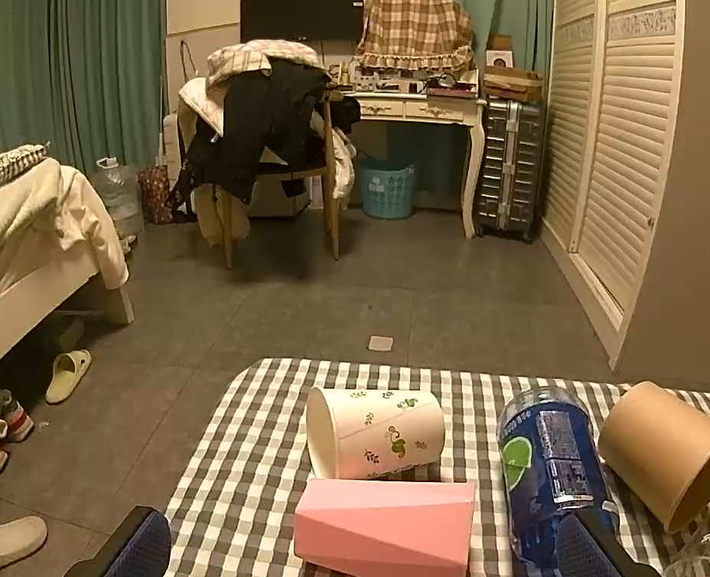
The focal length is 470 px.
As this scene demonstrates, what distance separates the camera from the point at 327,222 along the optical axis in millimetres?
2061

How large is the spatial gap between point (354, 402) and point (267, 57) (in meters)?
1.470

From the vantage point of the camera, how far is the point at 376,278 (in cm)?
184.3

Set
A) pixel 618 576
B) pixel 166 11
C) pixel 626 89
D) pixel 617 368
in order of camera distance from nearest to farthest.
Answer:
1. pixel 618 576
2. pixel 617 368
3. pixel 626 89
4. pixel 166 11

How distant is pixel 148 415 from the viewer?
1099mm

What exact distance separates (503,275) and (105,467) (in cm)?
162.9

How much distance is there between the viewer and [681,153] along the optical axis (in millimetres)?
972

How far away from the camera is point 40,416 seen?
3.533 ft

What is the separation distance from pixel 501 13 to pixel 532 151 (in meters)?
0.878

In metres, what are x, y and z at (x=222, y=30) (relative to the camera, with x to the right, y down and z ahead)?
(-0.785, -1.599, 2.479)

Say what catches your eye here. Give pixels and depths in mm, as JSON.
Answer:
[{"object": "brown paper cup", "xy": [671, 451], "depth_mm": 239}, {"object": "white floral paper cup", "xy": [376, 432], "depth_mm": 277}, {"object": "pink faceted cup", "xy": [388, 539], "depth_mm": 208}, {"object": "wardrobe", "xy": [633, 122], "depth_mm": 1319}, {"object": "blue cup", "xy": [548, 467], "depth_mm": 236}]

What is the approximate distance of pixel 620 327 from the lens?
4.203 feet

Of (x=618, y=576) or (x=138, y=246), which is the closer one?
(x=618, y=576)

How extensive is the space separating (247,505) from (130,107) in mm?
3256

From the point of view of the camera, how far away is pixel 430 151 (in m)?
2.528

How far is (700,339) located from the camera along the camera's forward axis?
116.5 centimetres

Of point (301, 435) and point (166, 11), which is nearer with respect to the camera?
point (301, 435)

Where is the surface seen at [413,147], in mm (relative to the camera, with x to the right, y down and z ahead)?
(319, -800, 2552)
